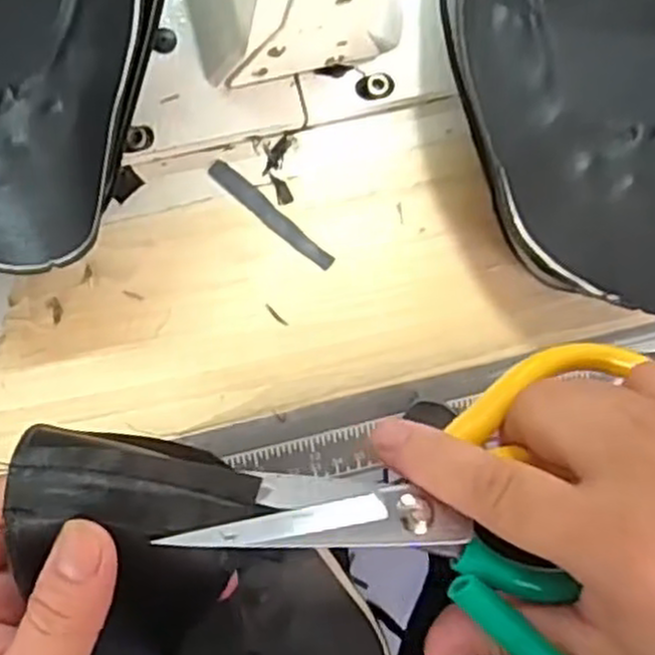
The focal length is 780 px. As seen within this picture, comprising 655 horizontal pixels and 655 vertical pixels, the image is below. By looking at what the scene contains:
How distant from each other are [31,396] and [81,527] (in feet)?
0.434

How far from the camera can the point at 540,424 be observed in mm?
244

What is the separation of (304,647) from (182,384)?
149 mm

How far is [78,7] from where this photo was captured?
12.70 inches

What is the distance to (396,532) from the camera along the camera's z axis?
233 millimetres

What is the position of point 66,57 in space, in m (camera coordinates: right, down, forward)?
(-0.110, -0.112, 0.320)

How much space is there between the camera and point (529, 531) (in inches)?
8.81

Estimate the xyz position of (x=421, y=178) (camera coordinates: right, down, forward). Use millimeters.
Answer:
(40, -67, 377)

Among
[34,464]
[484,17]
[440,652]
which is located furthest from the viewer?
[484,17]

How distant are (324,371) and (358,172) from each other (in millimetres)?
97

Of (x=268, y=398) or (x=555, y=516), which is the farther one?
(x=268, y=398)

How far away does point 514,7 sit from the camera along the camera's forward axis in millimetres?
359

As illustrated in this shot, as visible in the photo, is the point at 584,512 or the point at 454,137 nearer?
the point at 584,512

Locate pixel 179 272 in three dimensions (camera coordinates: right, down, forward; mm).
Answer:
(-68, -24, 343)

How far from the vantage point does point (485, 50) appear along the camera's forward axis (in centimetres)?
34.8

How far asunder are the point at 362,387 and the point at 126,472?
14.8 cm

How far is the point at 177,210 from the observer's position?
0.350 meters

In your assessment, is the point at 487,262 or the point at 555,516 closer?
the point at 555,516

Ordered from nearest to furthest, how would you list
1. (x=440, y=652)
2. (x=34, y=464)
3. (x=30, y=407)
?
(x=34, y=464) < (x=440, y=652) < (x=30, y=407)

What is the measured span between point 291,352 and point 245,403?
0.100 ft

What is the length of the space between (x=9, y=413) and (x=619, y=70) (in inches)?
11.83

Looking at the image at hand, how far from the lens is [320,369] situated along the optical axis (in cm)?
34.0

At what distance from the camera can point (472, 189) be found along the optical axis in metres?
0.376
